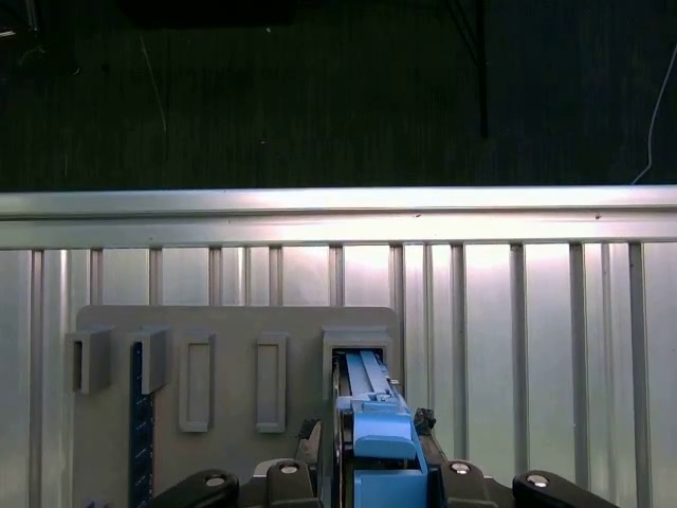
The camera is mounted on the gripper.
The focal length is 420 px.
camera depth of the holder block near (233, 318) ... 26.5 cm
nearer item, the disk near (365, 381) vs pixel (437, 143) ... the disk near (365, 381)
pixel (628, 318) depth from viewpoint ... 27.4 cm
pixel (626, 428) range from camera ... 27.1 cm
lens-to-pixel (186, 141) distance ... 109.9 cm
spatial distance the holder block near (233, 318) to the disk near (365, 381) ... 11.9 cm
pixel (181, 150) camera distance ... 109.7 cm
